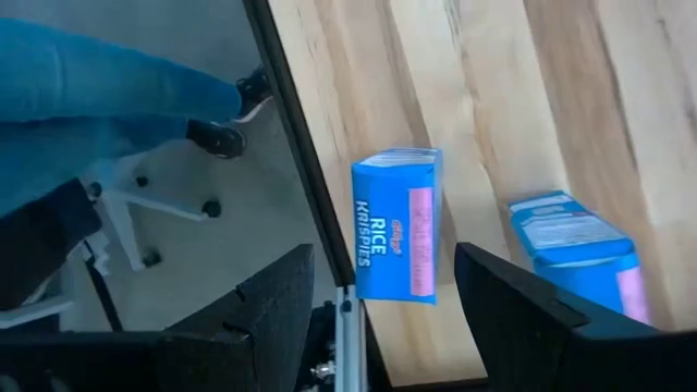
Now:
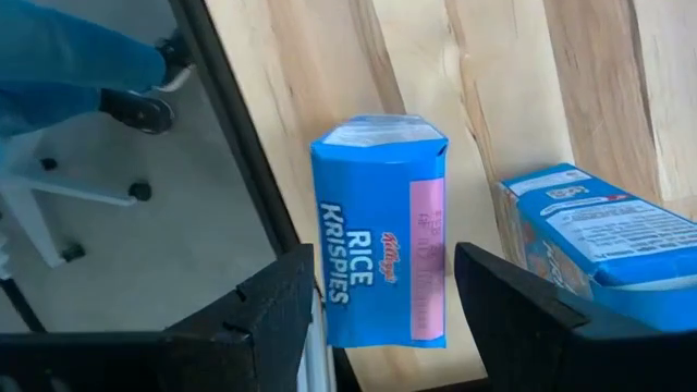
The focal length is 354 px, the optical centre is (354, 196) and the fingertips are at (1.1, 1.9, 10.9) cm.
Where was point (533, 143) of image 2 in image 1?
[534, 173]
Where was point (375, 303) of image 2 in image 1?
[387, 267]
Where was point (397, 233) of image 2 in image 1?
[401, 221]
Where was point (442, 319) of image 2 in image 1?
[432, 282]
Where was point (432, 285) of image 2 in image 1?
[424, 257]
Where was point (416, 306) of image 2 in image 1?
[414, 271]
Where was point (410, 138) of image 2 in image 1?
[414, 163]
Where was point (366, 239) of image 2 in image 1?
[382, 223]
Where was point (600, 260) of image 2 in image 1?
[539, 249]
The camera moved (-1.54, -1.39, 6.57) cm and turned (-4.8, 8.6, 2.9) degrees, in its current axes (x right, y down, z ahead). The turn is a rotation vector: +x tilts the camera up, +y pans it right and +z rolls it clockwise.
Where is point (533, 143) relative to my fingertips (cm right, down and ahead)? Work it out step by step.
Match in image 1: (534, 173)
Lens distortion: small
Without the rotation = (534, 173) rotated by (4.8, -8.6, -2.9) degrees = (471, 138)
Parallax in x = 471 − 533 = -62 px
Pixels from centre = 471 − 354 = 117 px
Depth = (focal length × move right − pixels from centre × move ahead) / parallax = (354 × (-1.54) − 117 × 6.57) / (-62) = (-545.16 − 768.69) / (-62) = -1313.85 / (-62) = 21.2 cm
Right of the camera = (x − centre x) × depth / focal length = (533 − 354) × 21.2 / 354 = 10.7 cm
Down from the camera = (y − centre y) × depth / focal length = (143 − 196) × 21.2 / 354 = -3.2 cm
From the fingertips = (right, down, depth) − fingertips = (10.7, -3.2, 21.2) − (1.1, 1.9, 10.9) = (9.6, -5.1, 10.3) cm
Would the fingertips close on that exact spot? no
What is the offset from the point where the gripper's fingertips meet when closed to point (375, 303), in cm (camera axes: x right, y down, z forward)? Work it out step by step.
Match in image 1: (387, 267)
Lens distortion: small
Without the rotation = (387, 267) rotated by (4.8, -8.6, -2.9) degrees = (336, 236)
Parallax in y = 236 − 303 = -67 px
Pixels from centre = 236 − 196 = 40 px
Depth = (focal length × move down − pixels from centre × move ahead) / parallax = (354 × (-1.39) − 40 × 6.57) / (-67) = (-492.06 − 262.8) / (-67) = -754.86 / (-67) = 11.3 cm
Right of the camera = (x − centre x) × depth / focal length = (375 − 354) × 11.3 / 354 = 0.7 cm
Down from the camera = (y − centre y) × depth / focal length = (303 − 196) × 11.3 / 354 = 3.4 cm
From the fingertips = (right, down, depth) − fingertips = (0.7, 3.4, 11.3) − (1.1, 1.9, 10.9) = (-0.4, 1.5, 0.4) cm
Would the fingertips close on that exact spot? maybe
